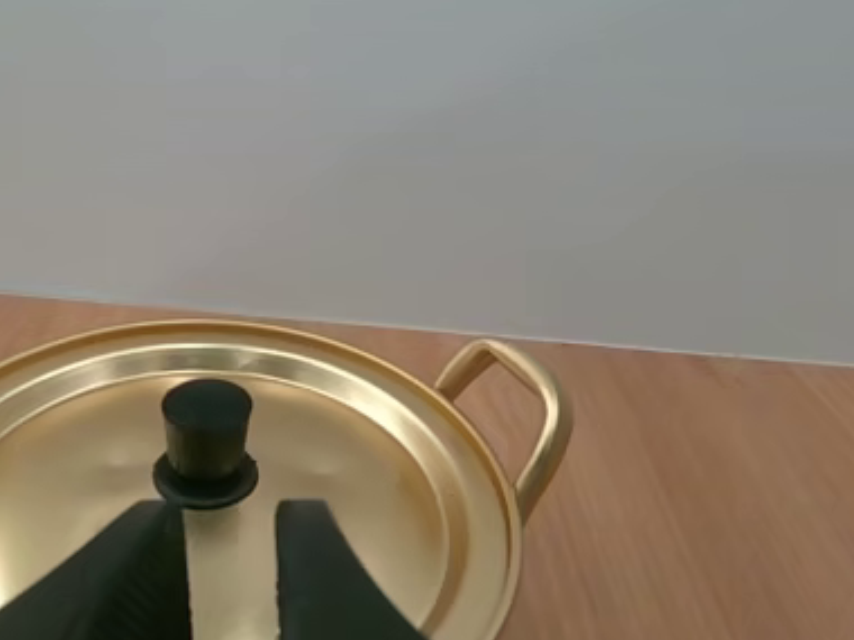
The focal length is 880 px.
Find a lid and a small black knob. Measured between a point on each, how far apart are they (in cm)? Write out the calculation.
Lid: pixel (48, 445), depth ≈ 24.2 cm
Small black knob: pixel (203, 472), depth ≈ 21.4 cm
Gap in the image plane ≈ 4.7 cm
Depth gap = 24.2 - 21.4 = 2.8 cm
Straight-line distance = √(gap in the image plane² + depth gap²) = √(4.7² + 2.8²) = 5.5 cm
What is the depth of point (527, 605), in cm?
29.6
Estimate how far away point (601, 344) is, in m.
0.451
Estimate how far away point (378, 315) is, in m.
0.446
